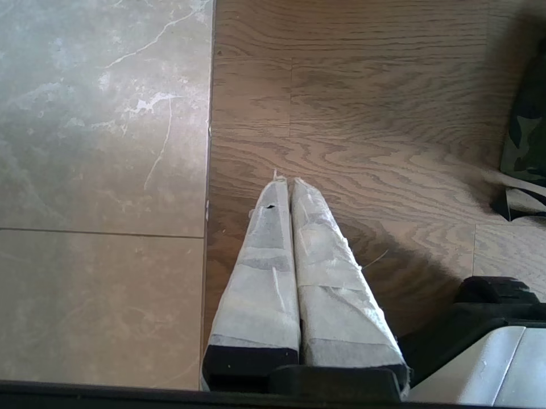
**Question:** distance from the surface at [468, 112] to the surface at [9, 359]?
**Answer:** ~86.3 centimeters.

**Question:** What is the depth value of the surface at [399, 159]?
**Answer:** ~60.3 centimeters.

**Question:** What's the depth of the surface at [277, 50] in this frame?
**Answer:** ~59.9 centimeters.

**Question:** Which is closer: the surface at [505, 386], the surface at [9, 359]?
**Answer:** The surface at [505, 386].

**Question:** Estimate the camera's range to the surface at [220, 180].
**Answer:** ~59.8 centimeters.

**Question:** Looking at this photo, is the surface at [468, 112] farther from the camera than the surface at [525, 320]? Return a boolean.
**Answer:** True

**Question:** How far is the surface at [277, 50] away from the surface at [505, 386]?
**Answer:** ~53.2 centimeters.

